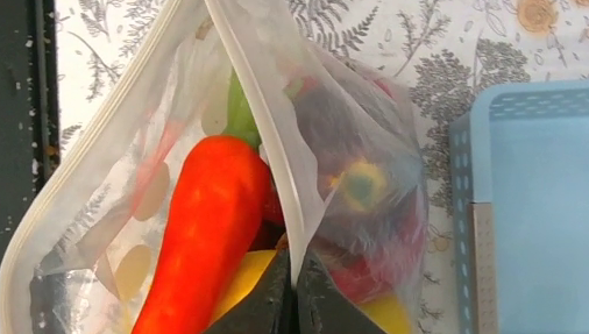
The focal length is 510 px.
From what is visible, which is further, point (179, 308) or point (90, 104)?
point (90, 104)

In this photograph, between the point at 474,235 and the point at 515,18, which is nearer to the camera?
the point at 474,235

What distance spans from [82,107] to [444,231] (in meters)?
0.274

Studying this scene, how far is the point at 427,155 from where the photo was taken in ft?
1.194

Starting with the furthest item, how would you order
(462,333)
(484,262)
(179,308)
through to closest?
(462,333) > (484,262) > (179,308)

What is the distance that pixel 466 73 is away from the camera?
0.368 metres

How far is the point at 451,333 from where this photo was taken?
0.355 metres

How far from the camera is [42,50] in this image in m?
0.364

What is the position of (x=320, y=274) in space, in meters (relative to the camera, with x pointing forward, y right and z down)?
(0.115, 0.006, 0.025)

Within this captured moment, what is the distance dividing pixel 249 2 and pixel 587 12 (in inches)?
13.27

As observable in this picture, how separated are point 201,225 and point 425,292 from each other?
8.82 inches

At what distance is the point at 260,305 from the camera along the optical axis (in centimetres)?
9.6

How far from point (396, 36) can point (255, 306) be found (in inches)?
12.22

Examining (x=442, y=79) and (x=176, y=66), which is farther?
(x=442, y=79)

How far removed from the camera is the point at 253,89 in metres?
0.114

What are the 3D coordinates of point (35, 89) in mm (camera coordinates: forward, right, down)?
(362, -184, -55)

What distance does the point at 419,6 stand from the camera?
14.61 inches

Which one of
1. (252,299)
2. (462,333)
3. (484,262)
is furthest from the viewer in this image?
(462,333)

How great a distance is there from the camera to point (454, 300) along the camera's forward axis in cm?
35.6

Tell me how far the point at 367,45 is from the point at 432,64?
49 millimetres

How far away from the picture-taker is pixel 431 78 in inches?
14.48

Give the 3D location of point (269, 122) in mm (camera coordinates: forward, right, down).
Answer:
(113, -6, -10)

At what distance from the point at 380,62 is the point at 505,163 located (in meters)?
0.117
